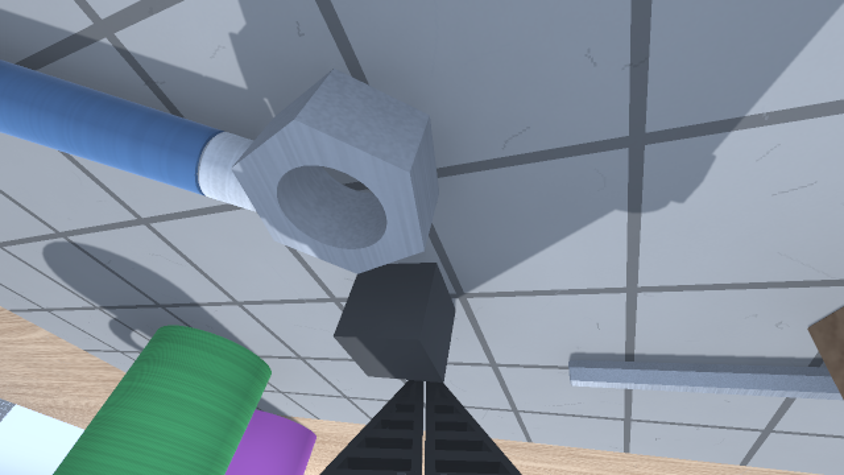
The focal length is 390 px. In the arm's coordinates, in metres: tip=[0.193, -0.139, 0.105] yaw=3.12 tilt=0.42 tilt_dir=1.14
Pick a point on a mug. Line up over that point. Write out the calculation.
Mug: pixel (174, 409)
Going straight down, the gripper lands at: (437, 325)
Offset right in the picture ≈ -0.118 m
Offset up in the picture ≈ -0.054 m
Picture right, in the arm's axes = (cos(yaw), sin(yaw)) = (cos(3.12), sin(3.12)) = (-1.000, 0.022)
Picture up, in the arm's axes = (-sin(yaw), cos(yaw)) = (-0.022, -1.000)
Move = offset right × picture right + offset up × picture up = -0.118 × (-1.000, 0.022) + (-0.054) × (-0.022, -1.000) = (0.119, 0.051) m
Target = tip + move = (0.193, -0.139) + (0.119, 0.051) = (0.312, -0.088) m
Length of the move = √(0.119² + 0.051²) = 0.129 m
Lined up already (within 0.02 m)? 0.129 ≥ 0.02, so no
